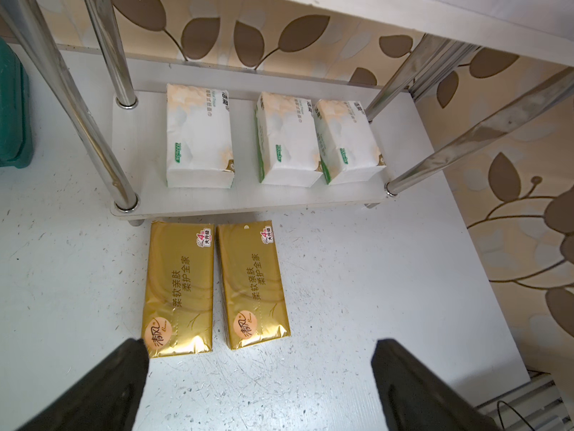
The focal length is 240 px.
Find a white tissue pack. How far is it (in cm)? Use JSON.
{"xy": [198, 123], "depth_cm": 32.7}
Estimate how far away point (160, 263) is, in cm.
30.2
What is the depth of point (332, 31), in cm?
54.0
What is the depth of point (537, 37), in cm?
16.8
